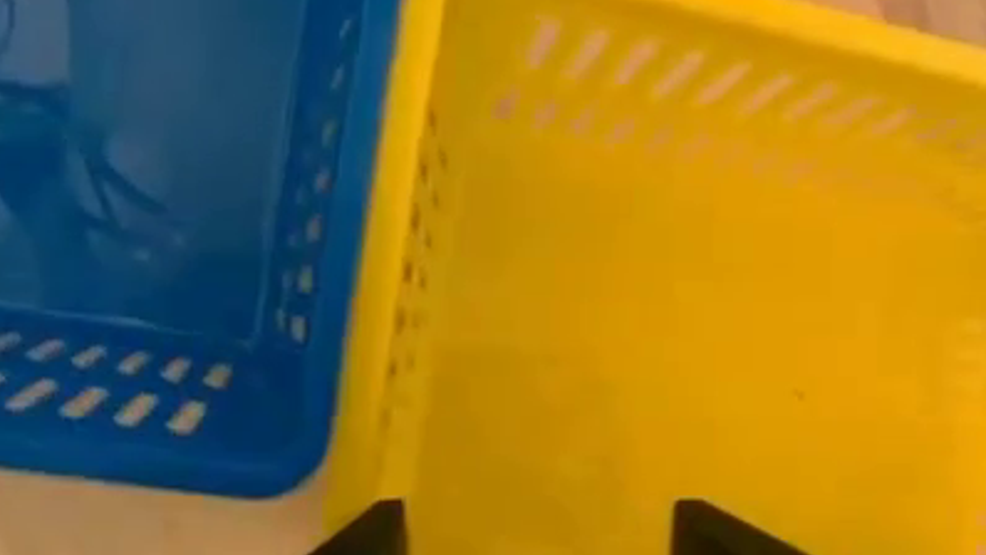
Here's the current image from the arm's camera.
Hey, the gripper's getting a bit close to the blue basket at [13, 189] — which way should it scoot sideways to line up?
Left
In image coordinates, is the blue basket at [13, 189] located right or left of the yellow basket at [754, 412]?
Left
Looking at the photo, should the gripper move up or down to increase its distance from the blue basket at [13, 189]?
Down
